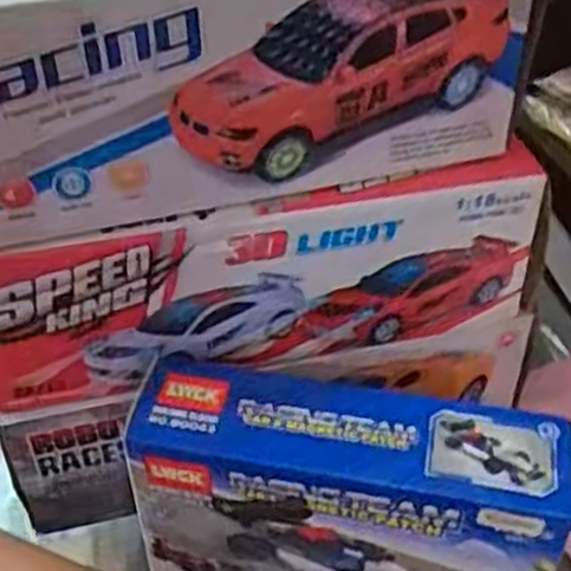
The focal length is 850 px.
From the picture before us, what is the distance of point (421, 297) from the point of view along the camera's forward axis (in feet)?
1.058

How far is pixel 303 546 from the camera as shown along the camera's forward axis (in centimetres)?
29.7

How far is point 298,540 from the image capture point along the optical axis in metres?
0.295

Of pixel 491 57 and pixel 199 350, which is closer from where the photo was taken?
pixel 491 57

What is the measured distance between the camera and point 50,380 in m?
0.303

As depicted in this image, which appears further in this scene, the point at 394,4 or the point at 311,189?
the point at 311,189

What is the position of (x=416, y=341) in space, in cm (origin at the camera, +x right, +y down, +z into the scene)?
(5.2, 2.2, 33.9)

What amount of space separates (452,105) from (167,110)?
0.097 m

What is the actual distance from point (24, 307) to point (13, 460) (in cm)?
7.3

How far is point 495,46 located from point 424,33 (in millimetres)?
27

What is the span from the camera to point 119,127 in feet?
0.828

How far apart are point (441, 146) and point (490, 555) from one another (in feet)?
0.455

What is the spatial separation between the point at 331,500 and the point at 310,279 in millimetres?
78

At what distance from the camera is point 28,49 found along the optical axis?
22.9 cm

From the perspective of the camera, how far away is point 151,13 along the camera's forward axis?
23.7 centimetres

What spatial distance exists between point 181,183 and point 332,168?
0.170 ft

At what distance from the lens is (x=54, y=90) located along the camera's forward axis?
9.38 inches

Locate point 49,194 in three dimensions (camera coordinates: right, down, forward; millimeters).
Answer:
(-72, -27, 259)

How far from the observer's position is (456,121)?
0.292 m

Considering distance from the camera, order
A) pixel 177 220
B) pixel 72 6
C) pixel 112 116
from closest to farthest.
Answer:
pixel 72 6
pixel 112 116
pixel 177 220

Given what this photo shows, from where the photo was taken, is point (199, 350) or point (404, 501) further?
point (199, 350)

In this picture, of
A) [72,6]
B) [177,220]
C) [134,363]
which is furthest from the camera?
[134,363]

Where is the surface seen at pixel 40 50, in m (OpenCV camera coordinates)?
(-0.065, -0.062, 0.230)
